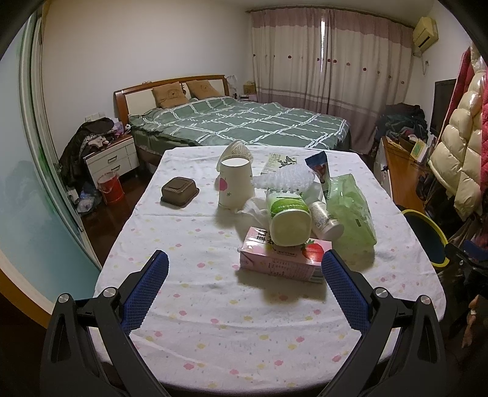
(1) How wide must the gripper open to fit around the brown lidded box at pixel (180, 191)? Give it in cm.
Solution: 7.4 cm
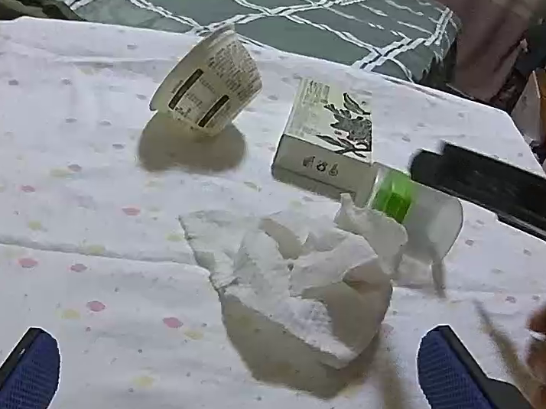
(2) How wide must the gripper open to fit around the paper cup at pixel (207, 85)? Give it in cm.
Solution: 7.5 cm
